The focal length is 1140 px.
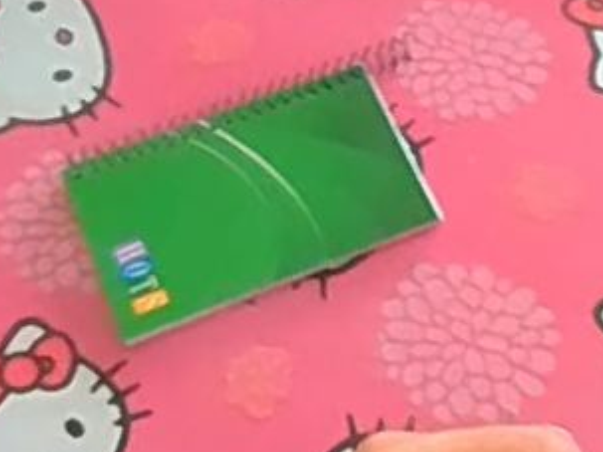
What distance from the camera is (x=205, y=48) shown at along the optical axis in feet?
1.639

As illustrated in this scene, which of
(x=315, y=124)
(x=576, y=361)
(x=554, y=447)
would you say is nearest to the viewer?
(x=554, y=447)

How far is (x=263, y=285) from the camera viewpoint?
44.4 cm

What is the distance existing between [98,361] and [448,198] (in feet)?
0.493

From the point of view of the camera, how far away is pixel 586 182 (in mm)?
460

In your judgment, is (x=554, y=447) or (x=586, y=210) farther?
(x=586, y=210)

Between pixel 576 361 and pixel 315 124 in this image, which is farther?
pixel 315 124

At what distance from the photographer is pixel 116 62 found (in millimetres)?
498

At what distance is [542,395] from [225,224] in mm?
140

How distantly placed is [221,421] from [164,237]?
7.7 centimetres

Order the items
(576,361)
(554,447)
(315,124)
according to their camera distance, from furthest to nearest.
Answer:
(315,124) > (576,361) > (554,447)

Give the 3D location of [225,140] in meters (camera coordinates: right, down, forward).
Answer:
(-0.031, -0.035, 0.469)

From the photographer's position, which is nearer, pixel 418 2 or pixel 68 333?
pixel 68 333

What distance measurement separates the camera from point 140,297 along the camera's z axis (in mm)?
441

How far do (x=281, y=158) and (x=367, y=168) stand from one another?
0.035 m

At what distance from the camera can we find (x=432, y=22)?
499 mm

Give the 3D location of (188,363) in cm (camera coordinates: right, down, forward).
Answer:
(-4.2, 5.2, 43.3)

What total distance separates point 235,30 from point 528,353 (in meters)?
0.192

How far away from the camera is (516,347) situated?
429 millimetres

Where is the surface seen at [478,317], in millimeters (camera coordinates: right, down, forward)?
(68, 35, 435)

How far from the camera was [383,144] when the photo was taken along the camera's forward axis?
467 mm

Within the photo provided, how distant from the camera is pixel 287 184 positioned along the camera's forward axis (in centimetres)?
46.1

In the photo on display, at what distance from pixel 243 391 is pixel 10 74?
177mm
